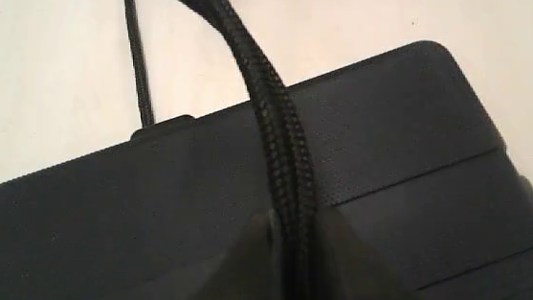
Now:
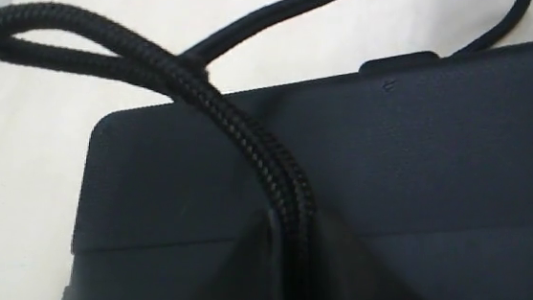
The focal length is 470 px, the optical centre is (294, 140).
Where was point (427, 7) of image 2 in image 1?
[217, 76]
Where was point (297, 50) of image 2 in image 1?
[103, 122]
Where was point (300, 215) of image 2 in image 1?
on the gripper
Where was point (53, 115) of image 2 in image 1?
out of view
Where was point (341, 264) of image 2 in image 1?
on the gripper
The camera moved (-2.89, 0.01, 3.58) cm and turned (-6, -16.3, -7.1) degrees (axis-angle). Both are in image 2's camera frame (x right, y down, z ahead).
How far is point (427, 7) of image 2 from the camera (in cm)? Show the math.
Same point in image 1: (217, 76)
Lens distortion: small
Corrected for the turn = (217, 76) rotated by (6, 16.3, 7.1) degrees = (363, 24)
Disparity in x = 363 - 427 = -64 px
Pixels from centre = 363 - 294 = 69 px
Depth = (focal length * move right - pixels from centre * move ahead) / disparity = (470 * (-2.89) - 69 * 3.58) / (-64) = (-1358.3 - 247.02) / (-64) = -1605.32 / (-64) = 25.1 cm
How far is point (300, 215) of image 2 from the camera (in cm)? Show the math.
Same point in image 1: it moves with the camera, so can't triangulate
Depth by eye: about 11.2 cm
